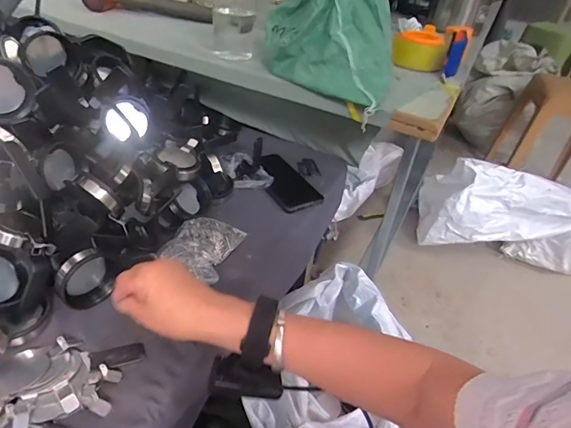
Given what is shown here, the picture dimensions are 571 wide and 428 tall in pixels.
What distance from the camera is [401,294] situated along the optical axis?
1210mm

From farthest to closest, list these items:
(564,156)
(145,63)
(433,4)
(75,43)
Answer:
1. (564,156)
2. (433,4)
3. (145,63)
4. (75,43)

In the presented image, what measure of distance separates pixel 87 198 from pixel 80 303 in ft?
0.41

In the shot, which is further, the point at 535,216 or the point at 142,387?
the point at 535,216

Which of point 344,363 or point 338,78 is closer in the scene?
point 344,363

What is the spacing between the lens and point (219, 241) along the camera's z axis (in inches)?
21.76

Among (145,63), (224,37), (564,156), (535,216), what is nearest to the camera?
(224,37)

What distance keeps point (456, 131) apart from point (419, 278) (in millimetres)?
966

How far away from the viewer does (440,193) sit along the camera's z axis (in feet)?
4.48

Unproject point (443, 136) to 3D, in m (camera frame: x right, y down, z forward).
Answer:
(0.731, -0.360, 1.870)

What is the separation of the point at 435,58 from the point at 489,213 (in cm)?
66.6

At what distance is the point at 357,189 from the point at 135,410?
1.17 metres

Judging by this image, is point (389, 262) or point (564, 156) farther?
point (564, 156)

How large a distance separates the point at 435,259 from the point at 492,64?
873 mm

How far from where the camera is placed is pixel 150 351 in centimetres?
43.1

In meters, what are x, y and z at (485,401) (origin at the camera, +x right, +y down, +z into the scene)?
(0.138, 0.129, 0.280)

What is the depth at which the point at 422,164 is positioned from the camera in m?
1.32

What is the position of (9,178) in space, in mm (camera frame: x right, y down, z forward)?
(-306, -40, 433)

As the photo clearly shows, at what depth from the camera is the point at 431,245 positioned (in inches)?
51.45

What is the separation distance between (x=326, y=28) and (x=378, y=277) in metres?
0.84

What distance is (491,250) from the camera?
4.464 ft

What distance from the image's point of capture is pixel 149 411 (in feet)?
1.27

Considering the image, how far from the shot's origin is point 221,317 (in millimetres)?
372
